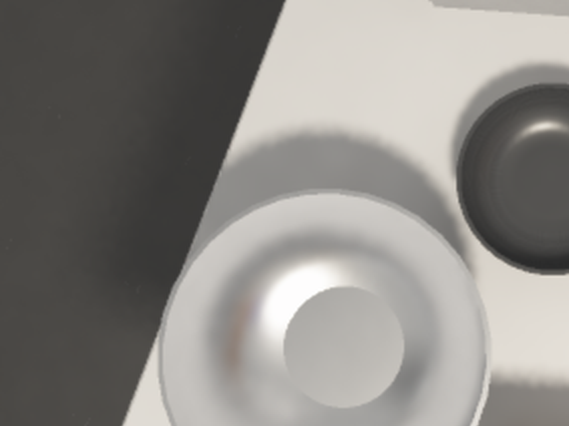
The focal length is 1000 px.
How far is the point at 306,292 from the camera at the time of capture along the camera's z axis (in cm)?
63.3

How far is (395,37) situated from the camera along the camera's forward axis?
635mm

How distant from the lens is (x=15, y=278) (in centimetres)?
141.9

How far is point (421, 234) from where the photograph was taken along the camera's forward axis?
0.577 meters

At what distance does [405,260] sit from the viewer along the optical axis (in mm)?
607
